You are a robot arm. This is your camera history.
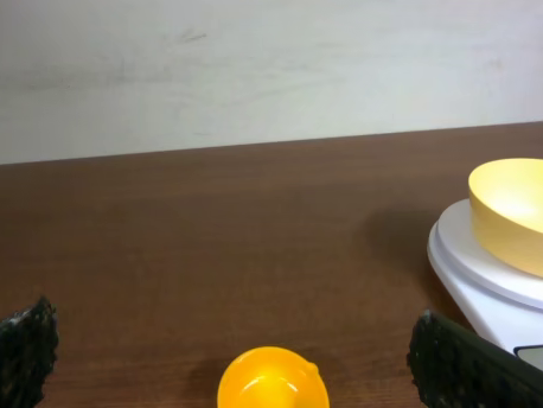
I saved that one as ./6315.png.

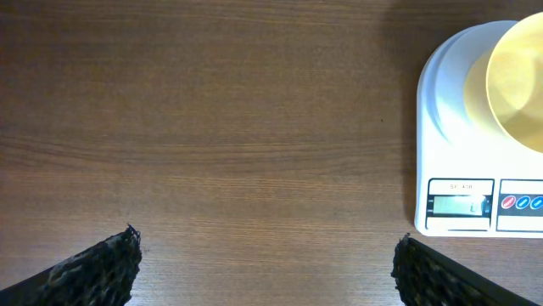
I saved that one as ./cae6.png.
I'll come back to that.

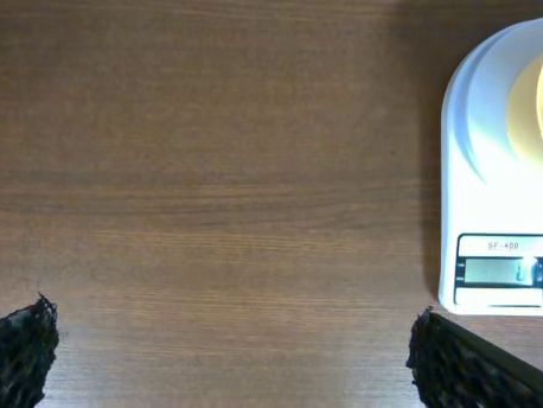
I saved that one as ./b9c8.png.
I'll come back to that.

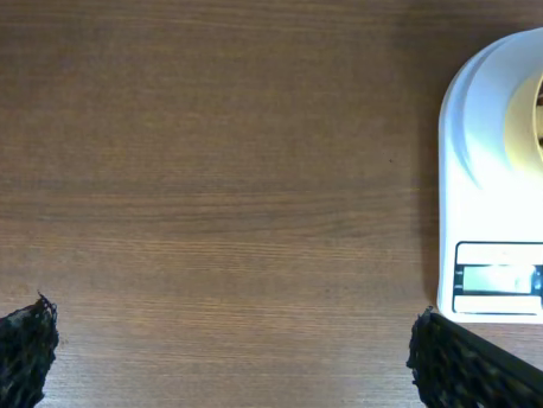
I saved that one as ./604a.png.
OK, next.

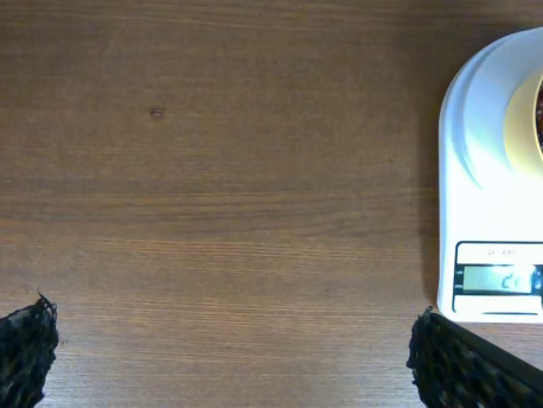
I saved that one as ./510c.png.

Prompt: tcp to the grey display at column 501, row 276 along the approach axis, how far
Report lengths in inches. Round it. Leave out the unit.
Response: 6

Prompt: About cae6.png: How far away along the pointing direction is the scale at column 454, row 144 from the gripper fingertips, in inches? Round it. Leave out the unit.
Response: 7

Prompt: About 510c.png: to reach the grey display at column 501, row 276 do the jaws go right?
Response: Yes.

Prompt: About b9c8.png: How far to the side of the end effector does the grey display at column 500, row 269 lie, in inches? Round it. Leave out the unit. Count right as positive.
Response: +8

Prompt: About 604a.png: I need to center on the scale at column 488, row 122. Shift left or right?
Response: right

